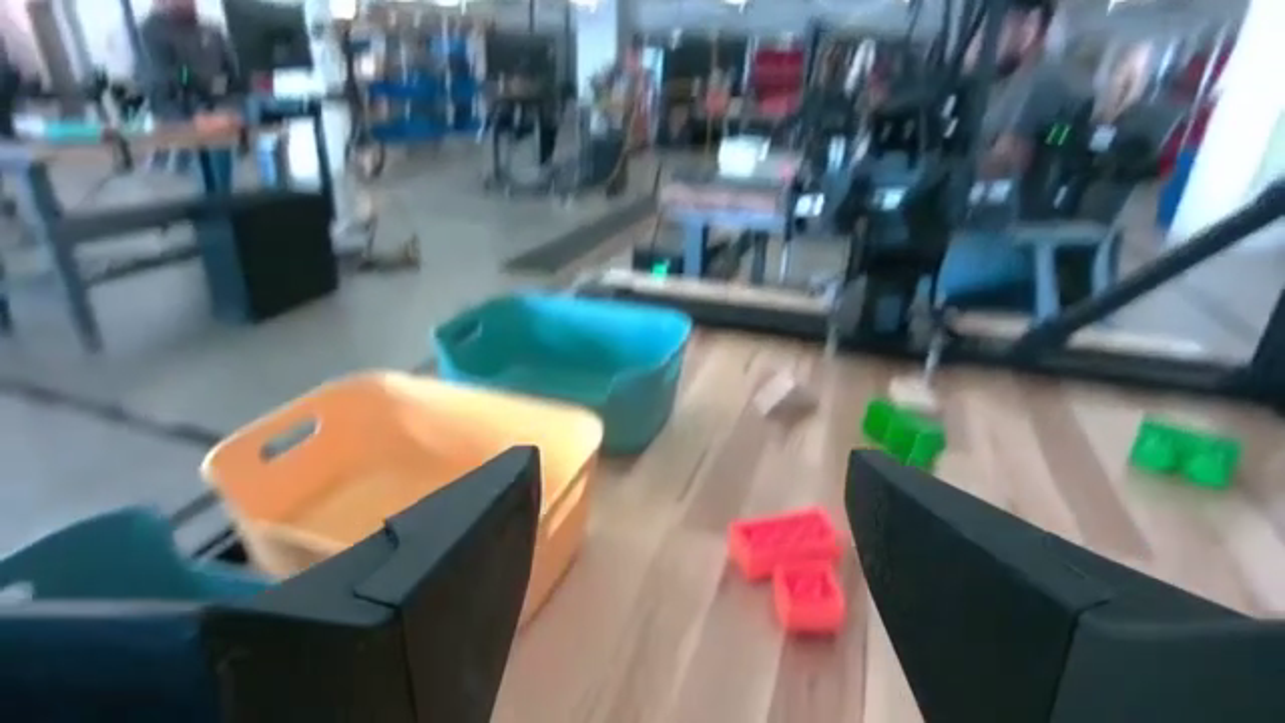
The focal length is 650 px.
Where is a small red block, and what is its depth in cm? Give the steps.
Pixel: (810, 601)
Endpoints: (774, 598), (844, 598)
Apparent size = 844 - 774 = 70 px
True size ≈ 3.8 cm
Distance = focal length · true size / apparent size = 650 · 3.8 / 70 = 35.3 cm
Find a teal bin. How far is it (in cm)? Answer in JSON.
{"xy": [587, 352], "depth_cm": 64.5}
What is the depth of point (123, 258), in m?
3.561
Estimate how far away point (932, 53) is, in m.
0.557
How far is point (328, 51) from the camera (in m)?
4.039
